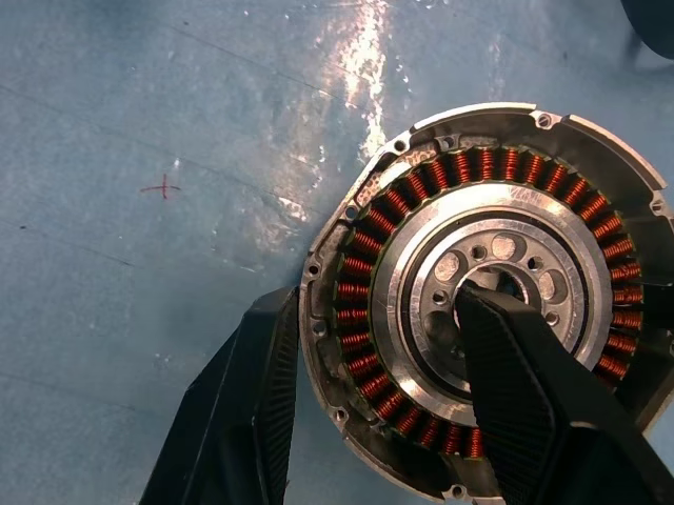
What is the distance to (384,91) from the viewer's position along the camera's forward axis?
130 mm

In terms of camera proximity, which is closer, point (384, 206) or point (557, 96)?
point (384, 206)

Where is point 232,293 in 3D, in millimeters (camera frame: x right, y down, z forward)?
(-30, 12, 124)

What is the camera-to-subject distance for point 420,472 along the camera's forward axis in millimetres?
104

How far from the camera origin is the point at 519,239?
0.354ft

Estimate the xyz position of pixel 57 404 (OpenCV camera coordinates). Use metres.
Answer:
(-0.077, 0.043, 0.116)

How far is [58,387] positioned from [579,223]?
14.9cm

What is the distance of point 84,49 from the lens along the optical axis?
11.8 cm

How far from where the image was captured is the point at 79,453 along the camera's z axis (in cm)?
11.7

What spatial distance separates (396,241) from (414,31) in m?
0.072

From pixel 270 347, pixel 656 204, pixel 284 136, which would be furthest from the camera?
pixel 284 136

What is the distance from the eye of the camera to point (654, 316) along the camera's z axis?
0.105 m

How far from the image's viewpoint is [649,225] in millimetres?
106

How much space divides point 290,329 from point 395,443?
0.047 metres

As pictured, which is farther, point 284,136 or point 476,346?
point 284,136

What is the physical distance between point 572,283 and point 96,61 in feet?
0.476

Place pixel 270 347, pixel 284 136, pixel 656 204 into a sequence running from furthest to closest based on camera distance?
pixel 284 136, pixel 656 204, pixel 270 347

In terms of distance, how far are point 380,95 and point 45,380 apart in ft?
0.421

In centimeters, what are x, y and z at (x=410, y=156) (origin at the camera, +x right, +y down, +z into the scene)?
(2.1, -2.5, 11.0)

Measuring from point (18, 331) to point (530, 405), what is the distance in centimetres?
12.8

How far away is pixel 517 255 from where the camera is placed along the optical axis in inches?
4.25

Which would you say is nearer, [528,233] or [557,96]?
[528,233]

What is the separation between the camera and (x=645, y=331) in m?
0.107
